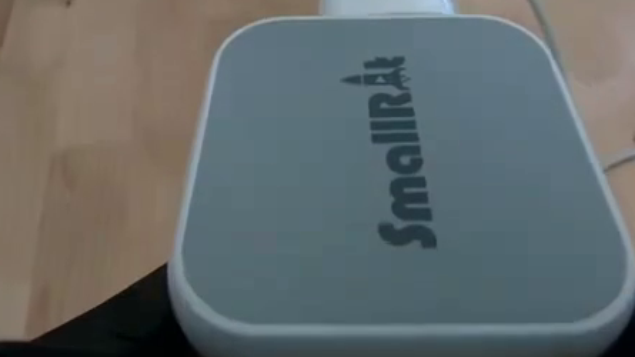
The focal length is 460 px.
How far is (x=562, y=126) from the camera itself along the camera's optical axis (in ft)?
0.21

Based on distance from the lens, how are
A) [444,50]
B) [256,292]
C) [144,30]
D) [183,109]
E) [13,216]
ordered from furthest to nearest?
[144,30] → [183,109] → [13,216] → [444,50] → [256,292]

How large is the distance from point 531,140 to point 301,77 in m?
0.03

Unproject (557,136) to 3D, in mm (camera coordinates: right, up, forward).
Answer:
(33, 6, 63)

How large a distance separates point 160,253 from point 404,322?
175 mm

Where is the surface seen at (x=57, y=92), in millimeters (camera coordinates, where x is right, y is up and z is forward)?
(-144, 48, 257)

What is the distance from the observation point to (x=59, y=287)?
198mm

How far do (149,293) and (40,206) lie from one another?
0.588 feet

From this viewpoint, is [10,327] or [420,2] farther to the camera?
[10,327]

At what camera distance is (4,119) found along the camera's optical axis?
24.8 centimetres

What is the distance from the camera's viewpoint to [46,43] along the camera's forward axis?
0.911 ft

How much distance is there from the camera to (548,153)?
0.06m

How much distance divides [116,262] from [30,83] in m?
0.13

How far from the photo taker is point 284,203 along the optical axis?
0.06 meters

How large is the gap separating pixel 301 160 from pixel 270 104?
12mm

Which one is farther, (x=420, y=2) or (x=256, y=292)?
(x=420, y=2)

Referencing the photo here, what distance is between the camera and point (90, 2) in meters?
0.30

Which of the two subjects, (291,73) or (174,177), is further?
(174,177)

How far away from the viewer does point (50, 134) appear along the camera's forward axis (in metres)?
0.24

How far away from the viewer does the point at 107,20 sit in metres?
0.29

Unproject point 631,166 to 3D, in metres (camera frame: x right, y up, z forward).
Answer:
(0.155, 0.006, 0.223)

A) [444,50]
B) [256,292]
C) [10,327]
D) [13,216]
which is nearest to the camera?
[256,292]

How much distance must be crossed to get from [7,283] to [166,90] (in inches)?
4.70
